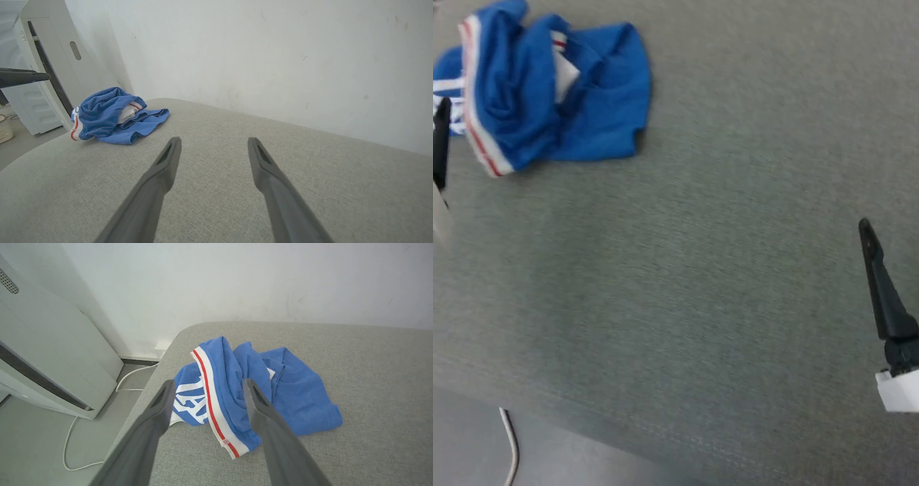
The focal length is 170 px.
### Measured from the camera, is the garment near <297, 403> farther than the spot at pixel <281, 319>? True or false?
False

### Need depth of the white appliance near <44, 354> from the camera. Give it in cm.
Approximately 52.1 centimetres.

### From the viewpoint of this shot, is the spot at pixel <183, 300> under 140 centimetres away? True or false?
True

### Please tell me whether the spot at pixel <169, 395> or the spot at pixel <347, 331> is farther from the camera.
The spot at pixel <347, 331> is further away.

### which one closer to camera, the spot at pixel <51, 474> or the spot at pixel <265, 345>?
The nearer one is the spot at pixel <265, 345>.

### For the log: distance between the white appliance near <44, 354> and the garment near <297, 403> (cm)?
Somewhere around 73.2 centimetres.

### Estimate the distance between the camera and the spot at pixel <364, 262>. Give it in cm.
About 38.0 centimetres.

